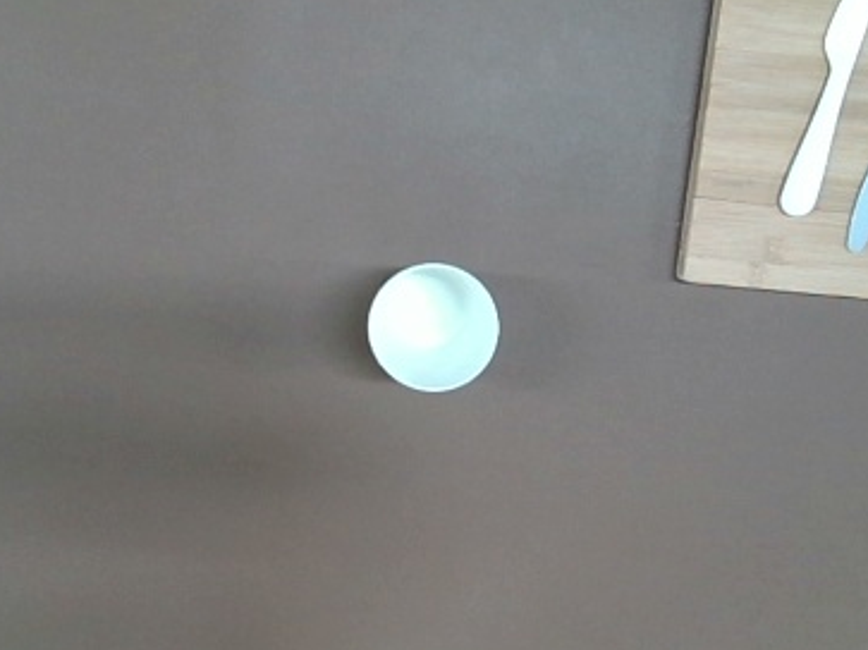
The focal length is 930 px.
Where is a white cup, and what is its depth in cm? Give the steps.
Location: (431, 321)
Edge pixels: (369, 327), (498, 327)
Apparent span = 498 − 369 = 129 px
Actual span ≈ 7.9 cm
Distance from the camera = focal length × actual span ÷ apparent span = 930 × 7.9 ÷ 129 = 57.0 cm
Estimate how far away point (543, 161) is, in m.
0.606
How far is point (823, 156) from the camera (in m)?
0.592
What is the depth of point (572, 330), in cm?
62.8
